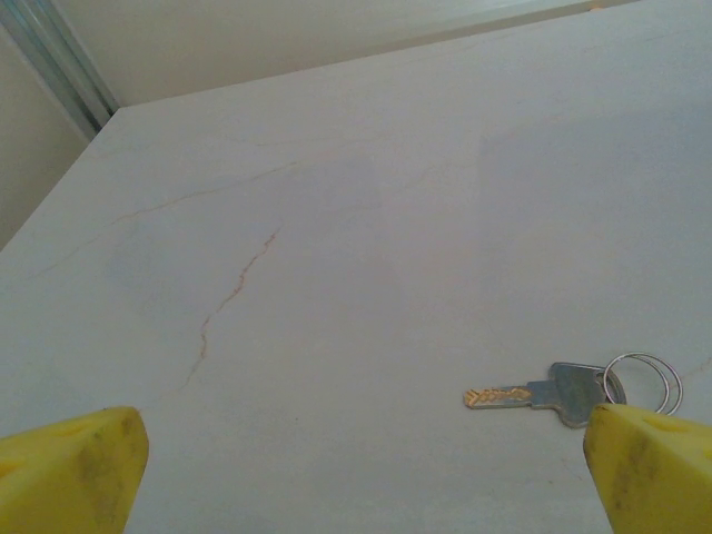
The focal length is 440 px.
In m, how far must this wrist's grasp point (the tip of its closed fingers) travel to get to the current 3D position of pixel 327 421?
0.077

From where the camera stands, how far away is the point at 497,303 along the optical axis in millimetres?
185

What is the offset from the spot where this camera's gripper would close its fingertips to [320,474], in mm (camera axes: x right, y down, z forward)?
(-14, 38, 59)

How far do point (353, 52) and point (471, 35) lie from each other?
0.108 meters

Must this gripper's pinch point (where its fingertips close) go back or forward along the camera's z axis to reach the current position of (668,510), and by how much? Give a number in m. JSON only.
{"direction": "back", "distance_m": 0.023}

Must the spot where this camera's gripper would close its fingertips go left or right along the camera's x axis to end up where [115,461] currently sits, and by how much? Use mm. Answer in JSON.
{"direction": "left", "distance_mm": 49}

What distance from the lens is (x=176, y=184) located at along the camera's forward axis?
1.016 ft

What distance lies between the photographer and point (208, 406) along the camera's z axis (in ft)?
0.593

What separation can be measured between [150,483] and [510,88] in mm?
307

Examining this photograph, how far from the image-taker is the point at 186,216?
0.279 metres

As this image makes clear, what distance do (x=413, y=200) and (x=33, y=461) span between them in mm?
202

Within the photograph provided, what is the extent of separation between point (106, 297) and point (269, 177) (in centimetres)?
12.1

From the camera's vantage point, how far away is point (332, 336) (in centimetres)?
19.1

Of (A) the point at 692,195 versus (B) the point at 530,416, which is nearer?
(B) the point at 530,416

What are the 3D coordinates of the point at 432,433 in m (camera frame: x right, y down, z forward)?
(0.027, 0.059, 0.154)

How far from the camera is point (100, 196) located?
321 millimetres

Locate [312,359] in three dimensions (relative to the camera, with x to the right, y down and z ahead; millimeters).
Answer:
(-19, 40, 185)

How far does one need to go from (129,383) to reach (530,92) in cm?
29.2

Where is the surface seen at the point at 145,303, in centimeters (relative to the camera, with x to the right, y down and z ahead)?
(-11.3, 2.0, 23.2)

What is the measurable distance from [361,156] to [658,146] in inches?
6.52

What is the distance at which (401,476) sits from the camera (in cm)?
14.6

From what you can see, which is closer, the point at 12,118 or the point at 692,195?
the point at 692,195

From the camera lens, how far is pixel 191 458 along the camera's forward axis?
16.7 cm

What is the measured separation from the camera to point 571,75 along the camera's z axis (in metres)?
0.295

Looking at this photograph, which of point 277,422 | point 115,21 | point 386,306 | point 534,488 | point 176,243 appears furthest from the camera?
point 115,21

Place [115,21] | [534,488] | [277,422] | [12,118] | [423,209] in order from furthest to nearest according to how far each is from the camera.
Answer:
[115,21] > [12,118] > [423,209] > [277,422] > [534,488]

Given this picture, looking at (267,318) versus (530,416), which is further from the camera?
(267,318)
